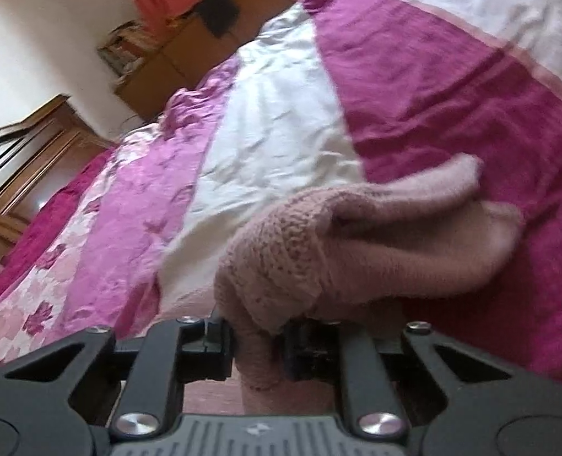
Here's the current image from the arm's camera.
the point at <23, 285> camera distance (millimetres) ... 880
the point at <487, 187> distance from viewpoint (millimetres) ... 272
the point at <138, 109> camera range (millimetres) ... 2437
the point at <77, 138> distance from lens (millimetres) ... 1750
